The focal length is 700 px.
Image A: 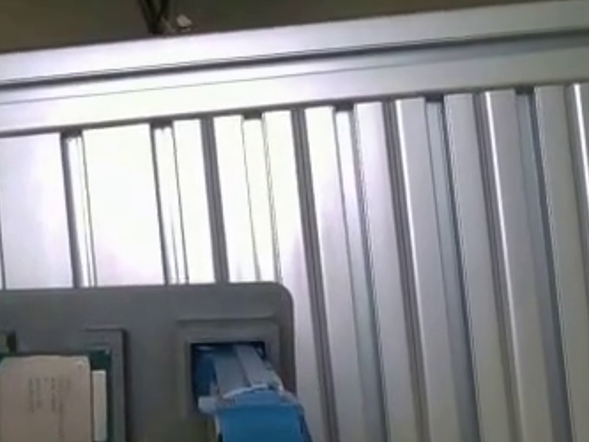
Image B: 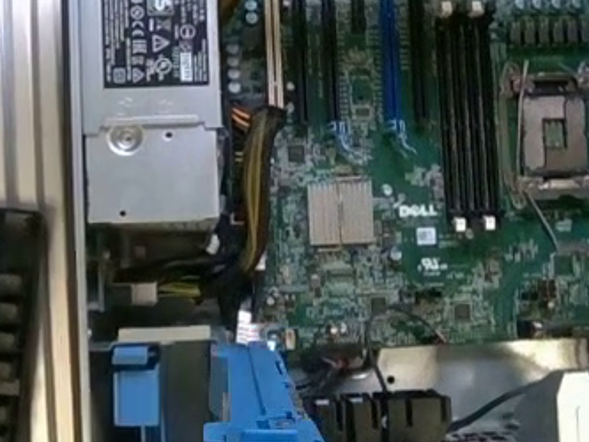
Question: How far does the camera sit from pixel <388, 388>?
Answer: 49.7 centimetres

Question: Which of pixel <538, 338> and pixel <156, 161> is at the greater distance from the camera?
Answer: Pixel <538, 338>

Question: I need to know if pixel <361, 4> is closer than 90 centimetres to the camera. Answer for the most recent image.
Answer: Yes

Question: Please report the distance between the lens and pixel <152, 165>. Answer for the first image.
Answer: 29.7 centimetres

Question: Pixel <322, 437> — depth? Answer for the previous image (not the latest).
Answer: 29.7 centimetres

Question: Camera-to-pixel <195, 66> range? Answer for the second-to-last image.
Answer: 30.2 centimetres

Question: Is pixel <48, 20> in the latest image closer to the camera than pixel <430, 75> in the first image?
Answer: No

